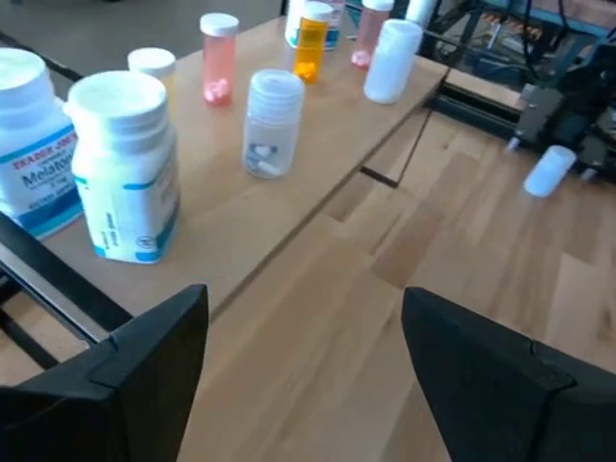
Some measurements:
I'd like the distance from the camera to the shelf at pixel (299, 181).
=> 27.8 cm
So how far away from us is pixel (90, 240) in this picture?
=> 21.1 cm
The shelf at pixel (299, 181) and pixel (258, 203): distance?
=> 3.7 cm
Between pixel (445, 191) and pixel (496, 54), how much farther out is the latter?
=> 189.4 cm
